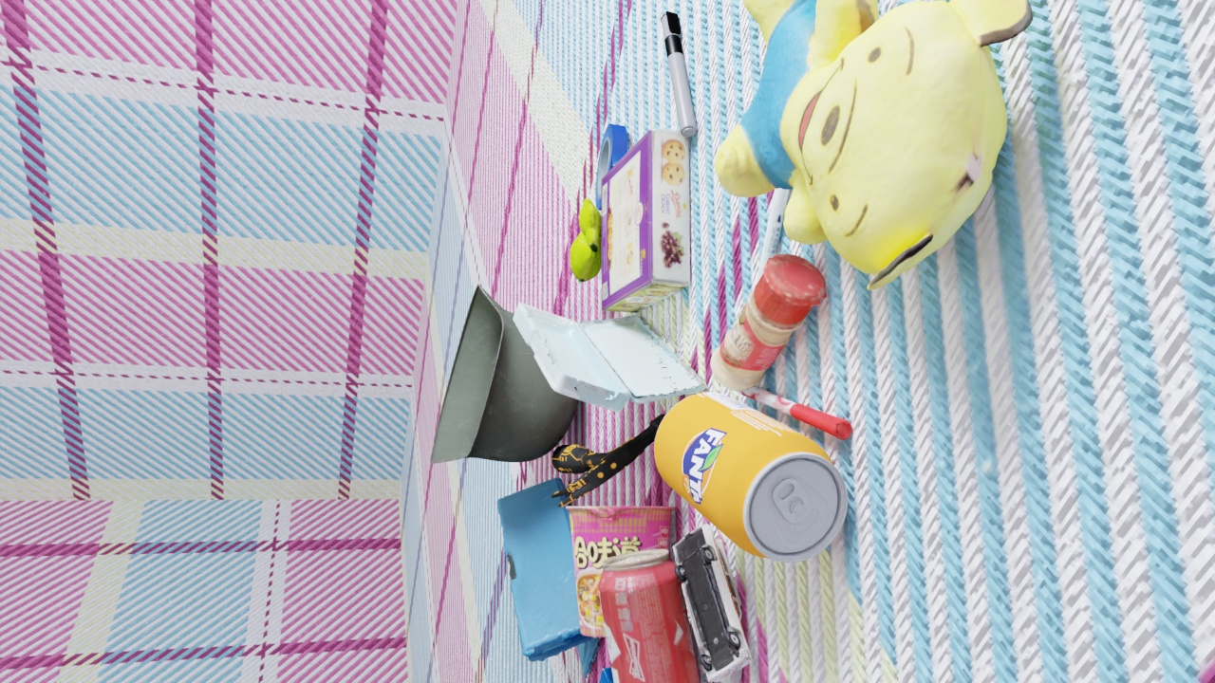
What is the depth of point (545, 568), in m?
1.004
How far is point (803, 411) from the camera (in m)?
0.584
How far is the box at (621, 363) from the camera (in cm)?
78.8
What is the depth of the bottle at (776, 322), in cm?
59.4
